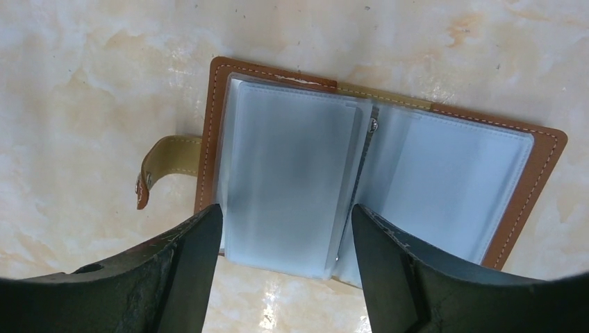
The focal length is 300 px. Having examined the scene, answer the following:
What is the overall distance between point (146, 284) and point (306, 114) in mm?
92

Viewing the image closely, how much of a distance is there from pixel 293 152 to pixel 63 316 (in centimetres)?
10.4

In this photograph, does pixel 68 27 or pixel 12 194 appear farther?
pixel 12 194

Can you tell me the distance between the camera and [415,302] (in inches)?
2.95

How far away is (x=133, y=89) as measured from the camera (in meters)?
0.151

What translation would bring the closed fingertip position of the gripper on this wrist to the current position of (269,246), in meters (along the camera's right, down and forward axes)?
(-0.009, 0.020, 0.008)

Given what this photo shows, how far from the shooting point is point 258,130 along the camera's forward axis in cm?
13.9

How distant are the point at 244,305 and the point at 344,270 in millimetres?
70

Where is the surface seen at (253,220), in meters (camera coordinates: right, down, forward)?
(-0.021, 0.026, 0.153)

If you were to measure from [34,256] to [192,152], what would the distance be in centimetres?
13.7

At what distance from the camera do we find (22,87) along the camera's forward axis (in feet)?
0.514

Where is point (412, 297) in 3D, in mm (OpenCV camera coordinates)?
(30, 33, 77)

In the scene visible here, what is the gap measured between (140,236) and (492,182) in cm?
19.2

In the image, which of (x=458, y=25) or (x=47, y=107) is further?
(x=47, y=107)

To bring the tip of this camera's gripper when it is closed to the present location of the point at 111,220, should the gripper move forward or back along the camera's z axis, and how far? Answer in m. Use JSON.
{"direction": "forward", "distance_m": 0.028}

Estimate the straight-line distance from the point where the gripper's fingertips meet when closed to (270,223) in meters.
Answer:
0.012

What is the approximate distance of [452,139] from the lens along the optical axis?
0.439ft

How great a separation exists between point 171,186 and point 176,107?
0.044 meters

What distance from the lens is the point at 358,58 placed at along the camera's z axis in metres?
0.136

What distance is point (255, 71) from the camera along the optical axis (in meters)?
0.140

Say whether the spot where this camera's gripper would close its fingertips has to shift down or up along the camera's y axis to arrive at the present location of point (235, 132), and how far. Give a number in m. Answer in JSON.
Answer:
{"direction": "up", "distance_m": 0.038}

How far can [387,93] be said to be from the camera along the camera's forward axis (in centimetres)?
13.8

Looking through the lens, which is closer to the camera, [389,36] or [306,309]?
[389,36]

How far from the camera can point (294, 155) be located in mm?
140

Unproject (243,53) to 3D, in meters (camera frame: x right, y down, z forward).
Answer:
(-0.024, -0.054, 0.140)
